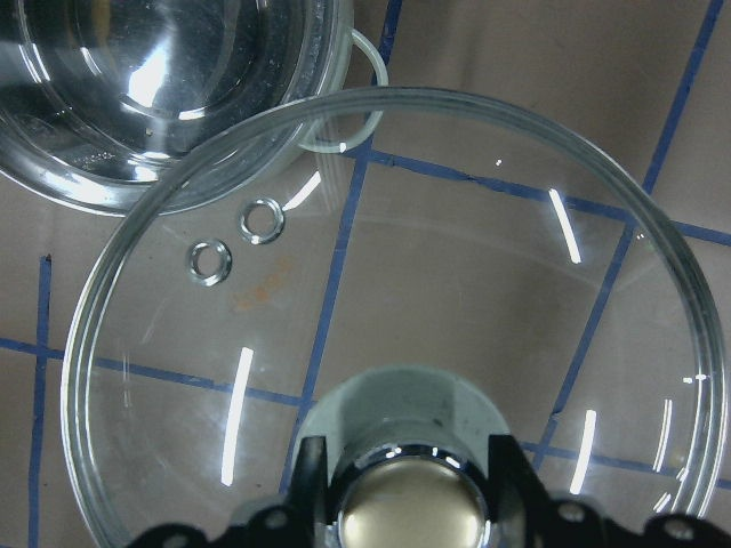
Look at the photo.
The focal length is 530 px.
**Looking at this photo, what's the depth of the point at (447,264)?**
about 45.9 cm

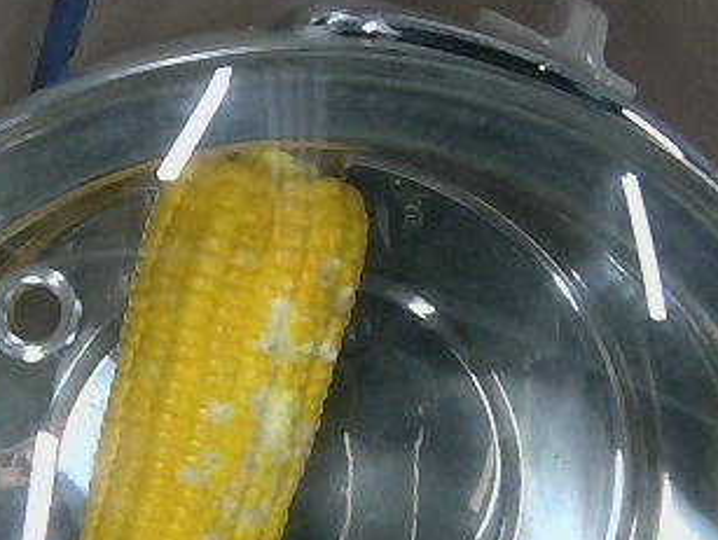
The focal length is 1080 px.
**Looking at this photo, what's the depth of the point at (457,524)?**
about 31.4 cm

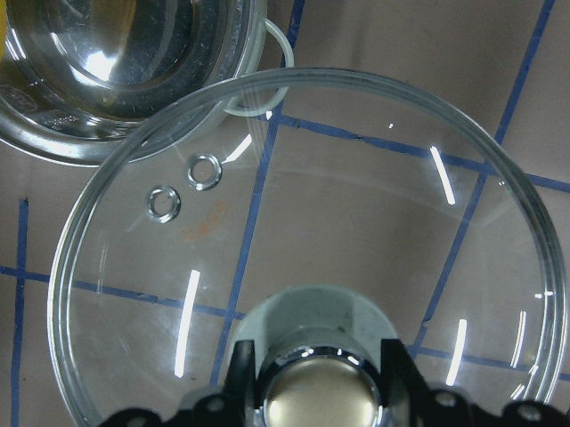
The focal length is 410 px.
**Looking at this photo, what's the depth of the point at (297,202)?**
about 45.4 cm

